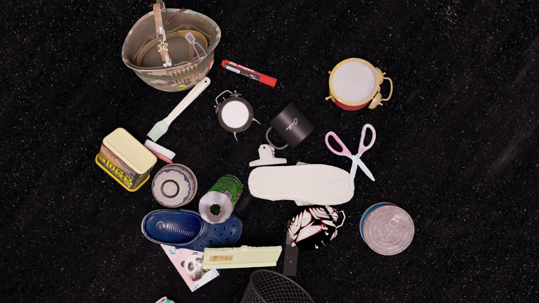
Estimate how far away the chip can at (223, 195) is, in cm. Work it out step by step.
Opposite edges: (239, 180), (203, 219)
Actual span parallel to the image plane ≈ 12.5 cm
Span in the image = √((239 − 203)² + (219 − 180)²) = 53 px
Focal length ≈ 390 px
Depth = focal length × actual span ÷ span in the image = 390 × 12.5 ÷ 53 = 92.0 cm
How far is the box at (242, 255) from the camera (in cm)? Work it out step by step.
Opposite edges: (203, 258), (280, 255)
Actual span parallel to the image plane ≈ 19.1 cm
Span in the image = √((280 − 203)² + (258 − 255)²) = 77 px
Depth = focal length × actual span ÷ span in the image = 390 × 19.1 ÷ 77 = 96.7 cm
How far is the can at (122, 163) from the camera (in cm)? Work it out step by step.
Opposite edges: (103, 139), (148, 178)
Actual span parallel to the image plane ≈ 14.8 cm
Span in the image = √((148 − 103)² + (178 − 139)²) = 60 px
Depth = focal length × actual span ÷ span in the image = 390 × 14.8 ÷ 60 = 96.2 cm
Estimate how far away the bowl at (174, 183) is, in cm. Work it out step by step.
Opposite edges: (151, 186), (197, 186)
Actual span parallel to the image plane ≈ 11.7 cm
Span in the image = 197 − 151 = 46 px
Depth = focal length × actual span ÷ span in the image = 390 × 11.7 ÷ 46 = 99.2 cm
